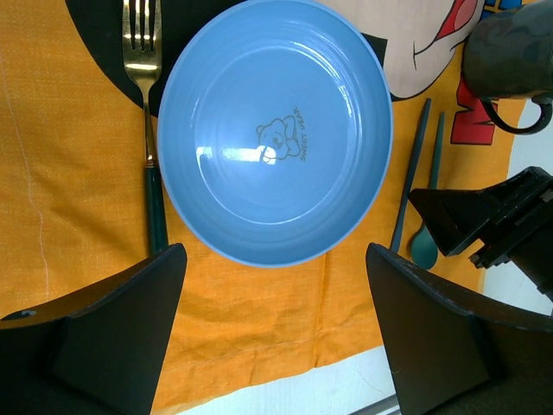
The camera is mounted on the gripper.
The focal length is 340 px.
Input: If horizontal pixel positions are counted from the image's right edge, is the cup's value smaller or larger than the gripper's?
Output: Smaller
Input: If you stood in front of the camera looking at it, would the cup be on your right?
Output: No
